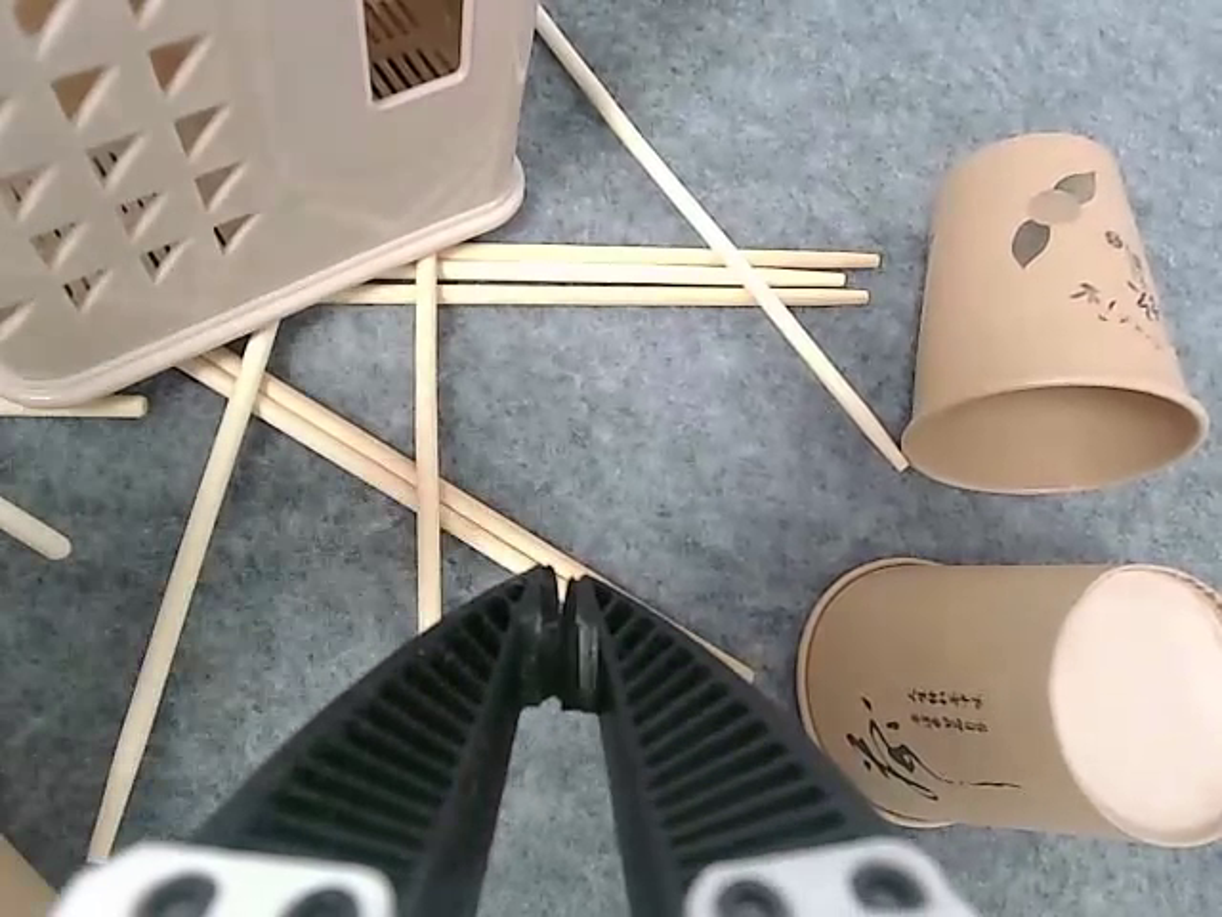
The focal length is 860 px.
In camera coordinates, the leaf-print cup at 1051,308 has a depth of 21.7 cm.
The lettered cup at 1003,698 appears at a camera distance of 17.1 cm.
The longest visible dimension of the leaf-print cup at 1051,308 is 10.4 cm.
The Euclidean distance from the lettered cup at 1003,698 to the leaf-print cup at 1051,308 measures 10.1 cm.
